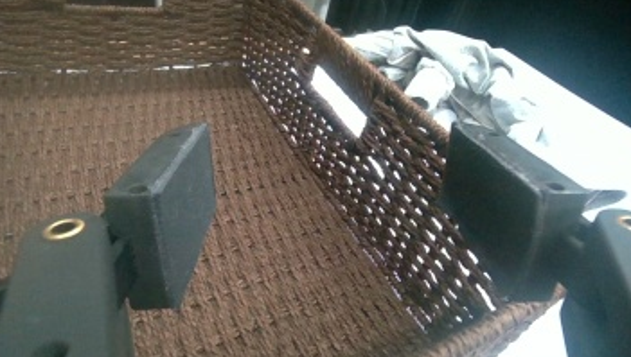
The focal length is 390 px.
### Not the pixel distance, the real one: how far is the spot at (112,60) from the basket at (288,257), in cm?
26.5 centimeters

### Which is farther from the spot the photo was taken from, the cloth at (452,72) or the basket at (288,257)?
the cloth

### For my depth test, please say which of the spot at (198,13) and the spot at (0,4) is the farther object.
the spot at (198,13)

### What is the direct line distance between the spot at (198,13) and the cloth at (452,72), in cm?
27.9 centimeters

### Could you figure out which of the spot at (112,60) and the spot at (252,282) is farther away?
the spot at (112,60)

